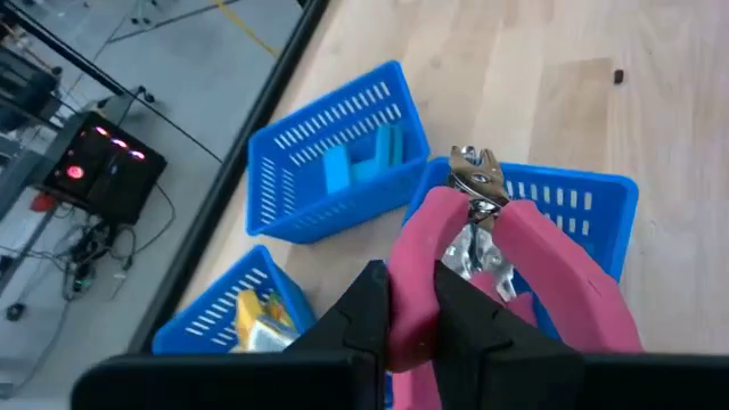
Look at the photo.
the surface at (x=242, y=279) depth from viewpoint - 0.286 metres
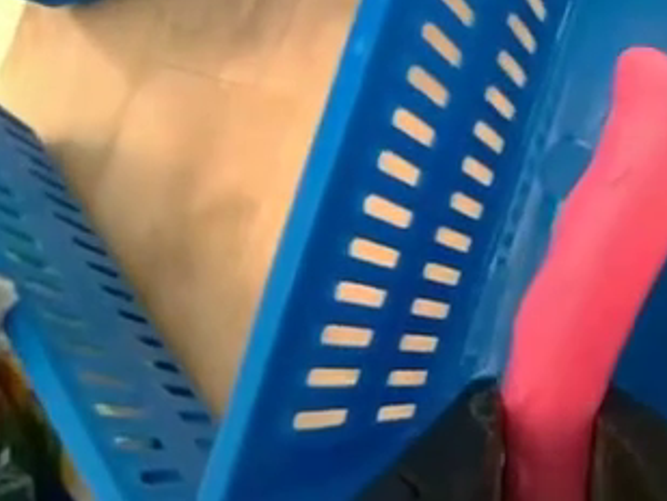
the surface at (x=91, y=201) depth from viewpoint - 0.198 metres
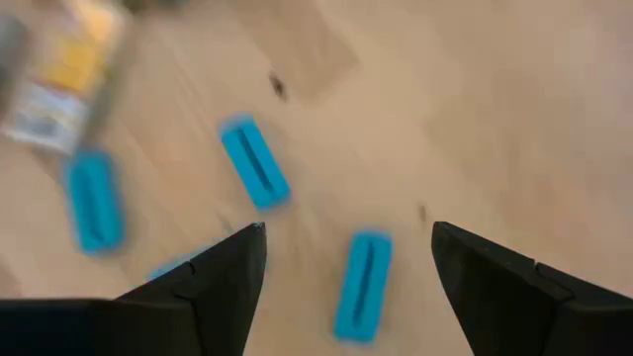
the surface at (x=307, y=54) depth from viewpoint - 0.204 metres
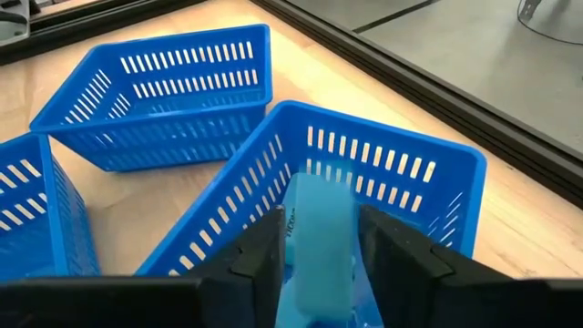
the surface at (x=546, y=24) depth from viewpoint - 2.074 metres
